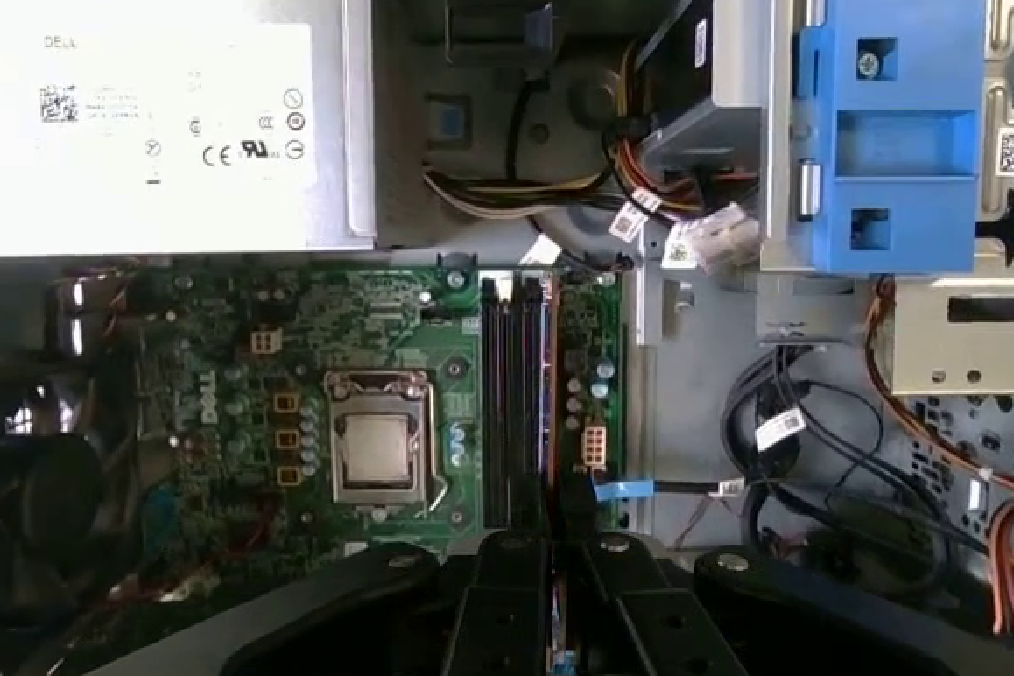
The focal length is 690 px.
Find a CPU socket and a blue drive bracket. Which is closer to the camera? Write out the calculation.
CPU socket: at (380, 410), depth: about 33.7 cm
Blue drive bracket: at (887, 140), depth: about 18.2 cm
Comparison: 18.2 < 33.7
Answer: blue drive bracket
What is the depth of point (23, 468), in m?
0.224
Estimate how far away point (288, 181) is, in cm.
18.9
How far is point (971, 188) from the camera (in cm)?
17.8
